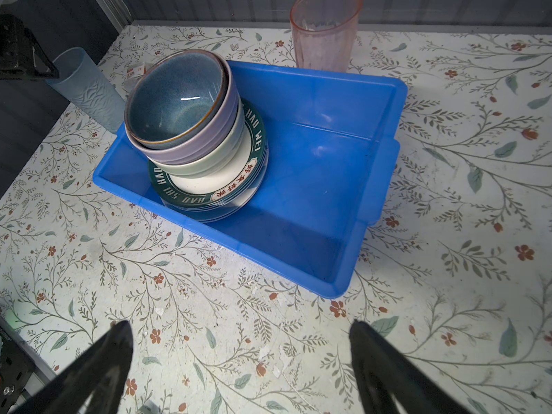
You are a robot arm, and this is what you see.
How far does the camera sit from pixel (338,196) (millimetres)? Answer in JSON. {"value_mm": 342}
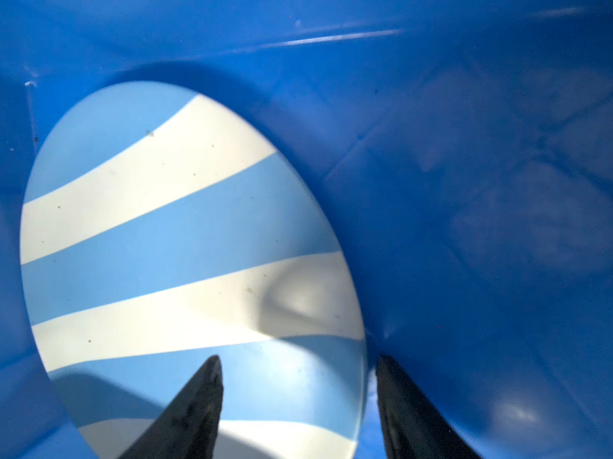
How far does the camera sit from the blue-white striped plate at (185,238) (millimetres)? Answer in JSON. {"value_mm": 108}
